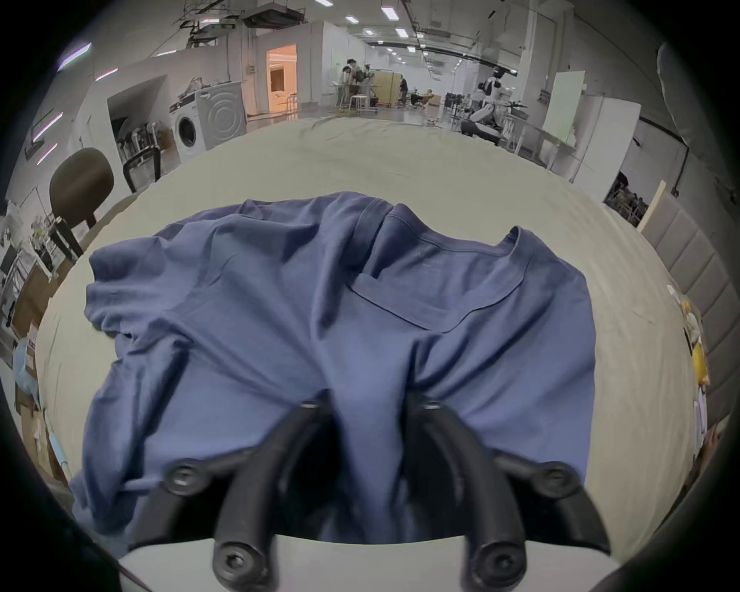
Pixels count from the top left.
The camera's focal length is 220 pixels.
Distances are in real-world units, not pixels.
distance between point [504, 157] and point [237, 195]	70.1 cm
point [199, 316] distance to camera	15.2 cm
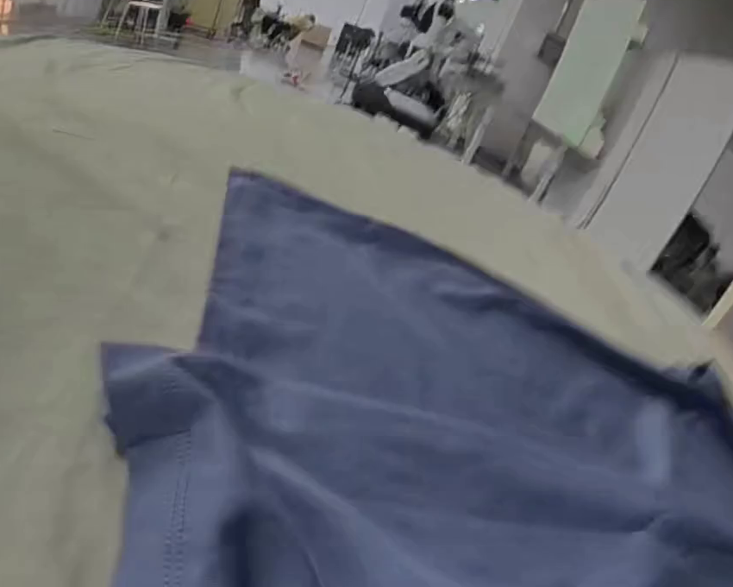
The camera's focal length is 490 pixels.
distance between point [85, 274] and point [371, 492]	13.9 cm
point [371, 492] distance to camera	16.2 cm
